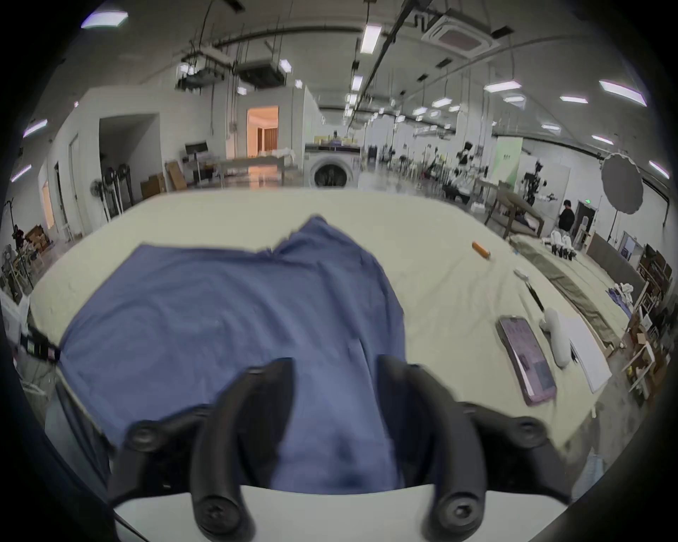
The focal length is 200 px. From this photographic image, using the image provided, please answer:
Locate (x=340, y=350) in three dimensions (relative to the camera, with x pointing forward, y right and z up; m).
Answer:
(0.231, 0.002, -0.096)

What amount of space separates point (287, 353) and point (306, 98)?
7.70m

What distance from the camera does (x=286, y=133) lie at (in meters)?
5.52

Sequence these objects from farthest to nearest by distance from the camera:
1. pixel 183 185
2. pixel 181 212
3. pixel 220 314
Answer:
pixel 183 185 → pixel 181 212 → pixel 220 314

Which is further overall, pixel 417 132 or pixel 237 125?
pixel 417 132

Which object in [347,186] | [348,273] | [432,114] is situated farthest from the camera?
[432,114]

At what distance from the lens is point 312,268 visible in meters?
0.37

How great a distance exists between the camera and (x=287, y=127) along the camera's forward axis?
5.41 meters

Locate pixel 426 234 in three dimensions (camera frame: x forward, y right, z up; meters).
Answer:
(0.567, 0.264, 0.113)

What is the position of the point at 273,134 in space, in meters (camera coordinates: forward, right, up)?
(5.591, -2.232, 4.678)

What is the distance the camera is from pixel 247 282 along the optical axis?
0.33 m

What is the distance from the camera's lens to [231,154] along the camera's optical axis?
211.83 inches

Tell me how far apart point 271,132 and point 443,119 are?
6.58 m

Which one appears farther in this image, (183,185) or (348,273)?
(183,185)

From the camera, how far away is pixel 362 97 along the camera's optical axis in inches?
222.46

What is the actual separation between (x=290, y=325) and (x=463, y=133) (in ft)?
25.47

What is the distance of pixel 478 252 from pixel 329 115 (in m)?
8.00

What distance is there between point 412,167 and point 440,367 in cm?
858.2

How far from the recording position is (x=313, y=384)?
19.4 centimetres

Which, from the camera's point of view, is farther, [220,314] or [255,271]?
[255,271]

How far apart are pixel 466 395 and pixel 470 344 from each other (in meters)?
0.09

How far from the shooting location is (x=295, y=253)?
393 millimetres

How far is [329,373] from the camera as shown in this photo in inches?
8.11
